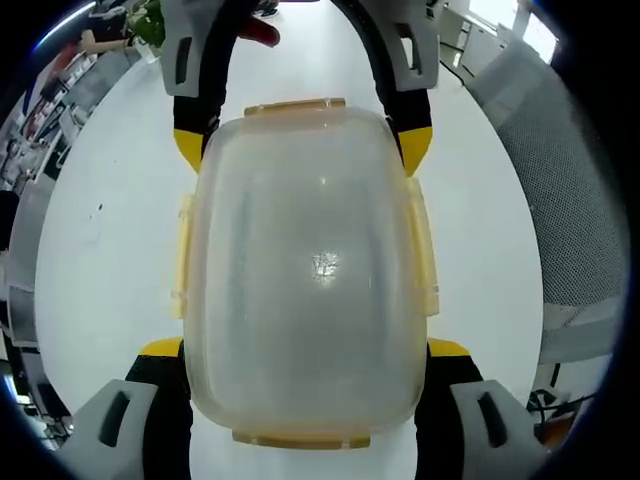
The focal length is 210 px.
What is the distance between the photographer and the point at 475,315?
131 millimetres

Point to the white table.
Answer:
(110, 230)

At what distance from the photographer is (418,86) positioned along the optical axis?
6.8 centimetres

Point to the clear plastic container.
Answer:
(310, 260)

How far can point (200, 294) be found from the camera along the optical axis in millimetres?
87

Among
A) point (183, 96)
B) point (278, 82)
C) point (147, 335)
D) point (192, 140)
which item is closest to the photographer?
point (183, 96)

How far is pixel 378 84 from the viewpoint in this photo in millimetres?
77

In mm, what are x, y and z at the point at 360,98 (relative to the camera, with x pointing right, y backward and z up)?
(54, -199, 165)

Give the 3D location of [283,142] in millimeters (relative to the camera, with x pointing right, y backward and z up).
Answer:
(-16, -105, 54)

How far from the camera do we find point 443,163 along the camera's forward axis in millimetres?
170

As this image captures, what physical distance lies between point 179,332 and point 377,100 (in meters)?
0.31

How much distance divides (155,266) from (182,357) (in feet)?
0.44

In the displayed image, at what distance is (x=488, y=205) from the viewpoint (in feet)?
0.51

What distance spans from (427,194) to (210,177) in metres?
0.17

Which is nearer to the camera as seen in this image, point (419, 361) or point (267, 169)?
point (419, 361)

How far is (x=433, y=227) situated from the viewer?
154 millimetres

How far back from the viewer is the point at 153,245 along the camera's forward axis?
6.62 inches

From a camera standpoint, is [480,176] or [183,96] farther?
[480,176]

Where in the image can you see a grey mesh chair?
(565, 200)

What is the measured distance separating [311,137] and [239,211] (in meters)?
0.06
